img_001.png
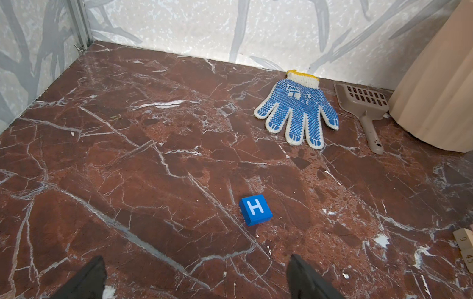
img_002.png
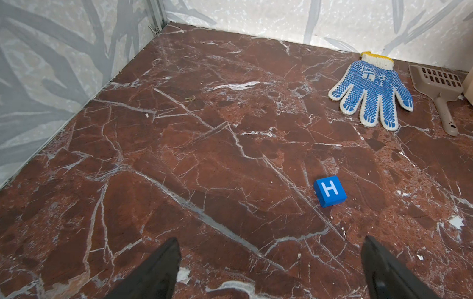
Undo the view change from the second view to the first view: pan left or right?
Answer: left
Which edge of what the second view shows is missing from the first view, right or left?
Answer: left
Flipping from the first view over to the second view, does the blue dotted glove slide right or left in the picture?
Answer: right
